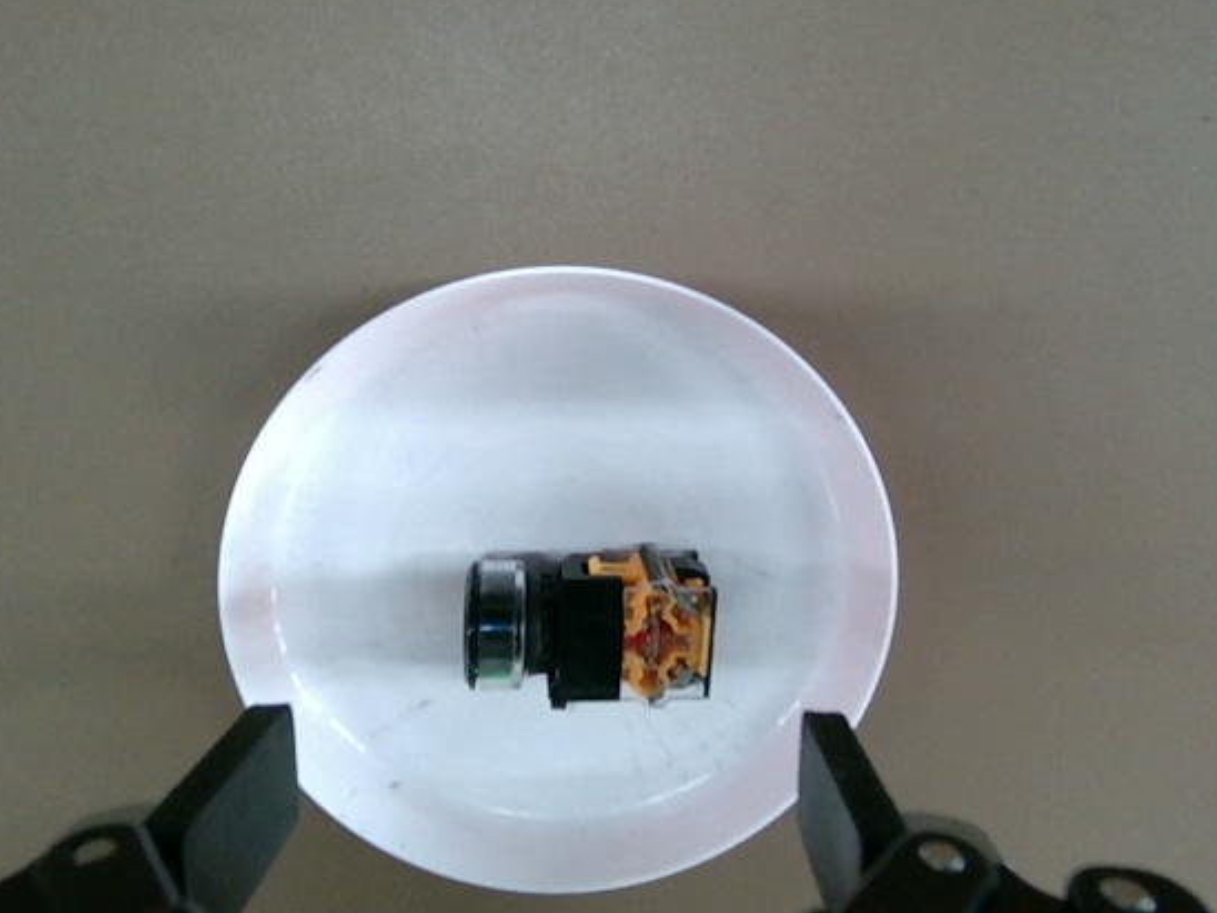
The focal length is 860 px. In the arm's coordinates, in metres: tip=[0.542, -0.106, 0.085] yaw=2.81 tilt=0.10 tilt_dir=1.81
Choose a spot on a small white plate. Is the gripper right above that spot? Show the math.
Small white plate: pixel (340, 440)
Going straight down, the gripper lands at: (554, 597)
Gap right in the image ≈ -0.058 m
Gap up in the image ≈ 0.038 m
Image right, in the arm's axes = (cos(yaw), sin(yaw)) = (cos(2.81), sin(2.81)) = (-0.946, 0.326)
Image up, in the arm's axes = (-sin(yaw), cos(yaw)) = (-0.326, -0.946)
Move = gap right × image right + gap up × image up = -0.058 × (-0.946, 0.326) + 0.038 × (-0.326, -0.946) = (0.042, -0.055) m
Target = tip + move = (0.542, -0.106) + (0.042, -0.055) = (0.584, -0.161) m
Distance to move = √(0.042² + (-0.055)²) = 0.069 m
Lined up (within 0.02 m)? 0.069 ≥ 0.02, so no
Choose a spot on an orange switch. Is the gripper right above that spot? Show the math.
Orange switch: pixel (594, 625)
Going straight down, the gripper lands at: (554, 597)
Gap right in the image ≈ 0.010 m
Gap up in the image ≈ -0.007 m
Image right, in the arm's axes = (cos(yaw), sin(yaw)) = (cos(2.81), sin(2.81)) = (-0.946, 0.326)
Image up, in the arm's axes = (-sin(yaw), cos(yaw)) = (-0.326, -0.946)
Move = gap right × image right + gap up × image up = 0.010 × (-0.946, 0.326) + (-0.007) × (-0.326, -0.946) = (-0.007, 0.010) m
Target = tip + move = (0.542, -0.106) + (-0.007, 0.010) = (0.535, -0.096) m
Distance to move = √((-0.007)² + 0.010²) = 0.012 m
Lined up (within 0.02 m)? 0.012 < 0.02, so yes
